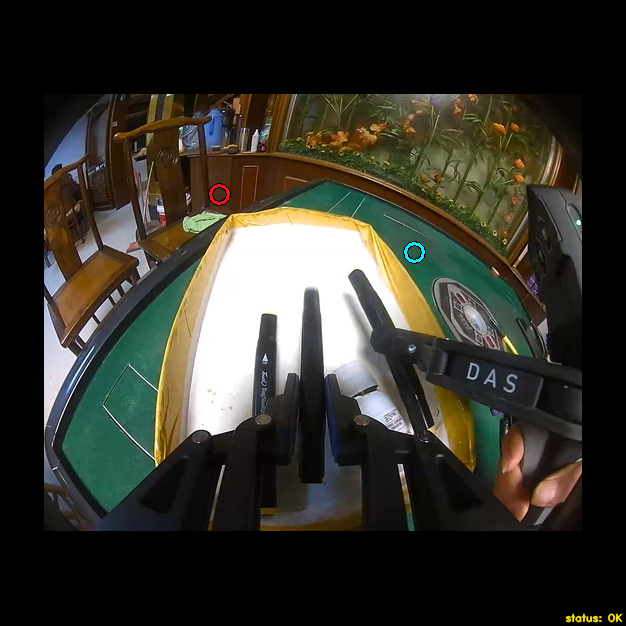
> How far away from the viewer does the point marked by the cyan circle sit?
0.336 meters
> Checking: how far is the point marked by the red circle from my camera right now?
1.122 meters
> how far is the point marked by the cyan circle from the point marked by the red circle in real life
1.379 meters
